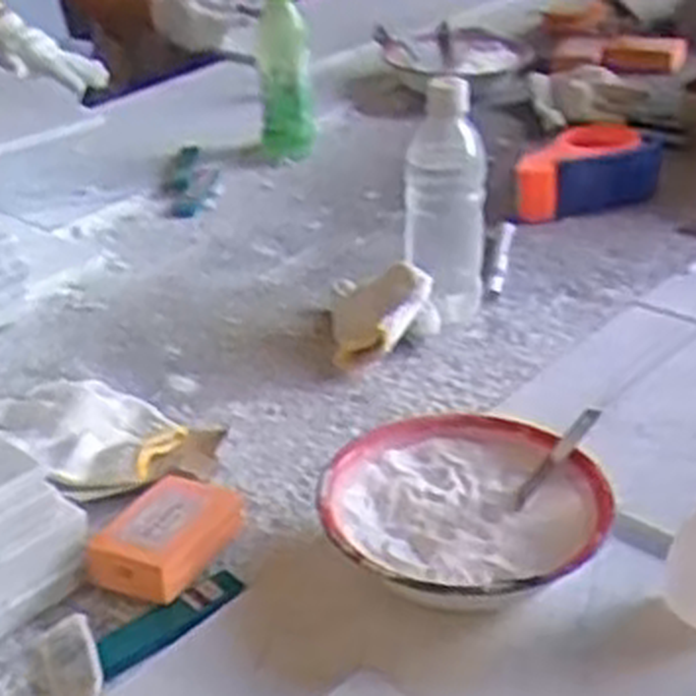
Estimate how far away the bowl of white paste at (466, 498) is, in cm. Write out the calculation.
Endpoints: (316, 503), (614, 520)
Actual size ≈ 17.9 cm
Size in pixels = √((614 - 316)² + (520 - 503)²) = 298 px
Focal length ≈ 1120 px
Depth = focal length · actual size / size in pixels = 1120 · 17.9 / 298 = 67.3 cm
